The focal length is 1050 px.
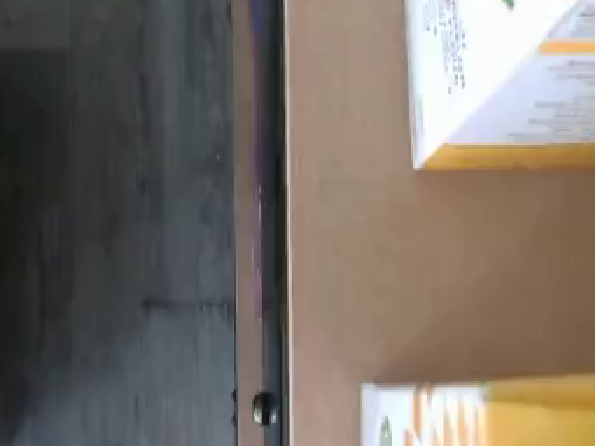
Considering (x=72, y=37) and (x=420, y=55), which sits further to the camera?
(x=72, y=37)

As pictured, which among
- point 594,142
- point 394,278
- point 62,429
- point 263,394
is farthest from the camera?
point 62,429

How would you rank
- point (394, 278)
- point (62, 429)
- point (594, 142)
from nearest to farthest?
1. point (594, 142)
2. point (394, 278)
3. point (62, 429)

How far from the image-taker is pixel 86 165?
38.65 inches

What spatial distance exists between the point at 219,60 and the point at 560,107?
0.83 meters

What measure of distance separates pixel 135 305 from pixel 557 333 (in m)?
0.74

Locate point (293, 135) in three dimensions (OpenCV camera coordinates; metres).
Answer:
(-0.001, -0.021, 0.253)

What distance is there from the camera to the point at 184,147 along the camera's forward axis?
99.1 centimetres

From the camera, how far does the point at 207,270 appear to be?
3.190 feet

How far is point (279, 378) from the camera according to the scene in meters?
0.27

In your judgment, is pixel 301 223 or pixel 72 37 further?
pixel 72 37

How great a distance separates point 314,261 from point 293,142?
1.15 inches

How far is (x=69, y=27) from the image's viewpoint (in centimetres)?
100.4

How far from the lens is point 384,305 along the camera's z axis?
249mm

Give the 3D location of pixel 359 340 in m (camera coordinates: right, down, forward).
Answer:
(0.015, 0.028, 0.247)

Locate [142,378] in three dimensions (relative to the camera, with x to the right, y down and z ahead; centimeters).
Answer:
(-13.9, 14.0, 95.2)

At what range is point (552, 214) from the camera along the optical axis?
255 mm

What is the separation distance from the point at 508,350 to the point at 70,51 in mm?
817

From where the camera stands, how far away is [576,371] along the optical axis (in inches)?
9.82

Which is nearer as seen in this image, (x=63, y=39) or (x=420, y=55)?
(x=420, y=55)

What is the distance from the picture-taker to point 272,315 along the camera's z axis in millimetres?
287

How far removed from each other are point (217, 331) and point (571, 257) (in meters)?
0.73
